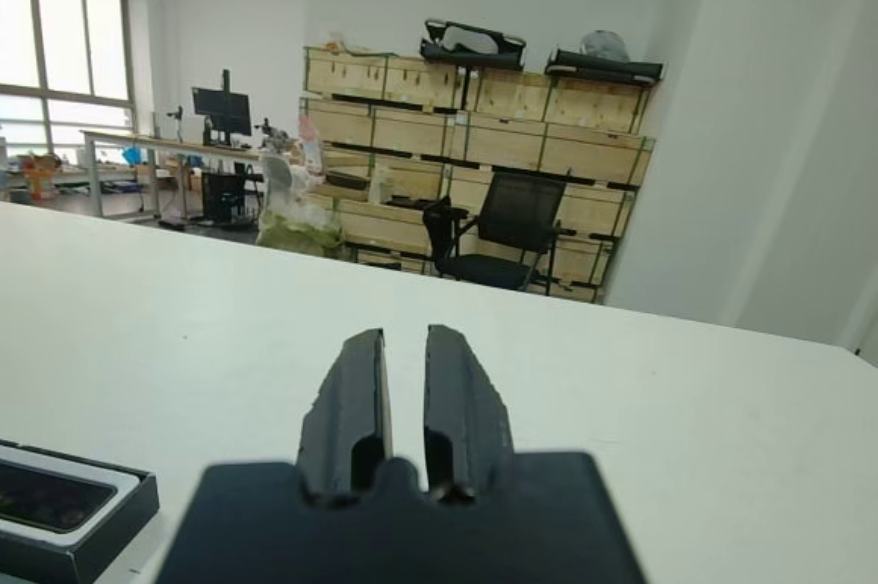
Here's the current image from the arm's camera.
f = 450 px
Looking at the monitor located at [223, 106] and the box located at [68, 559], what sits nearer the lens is the box.
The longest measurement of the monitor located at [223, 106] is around 0.4 meters.
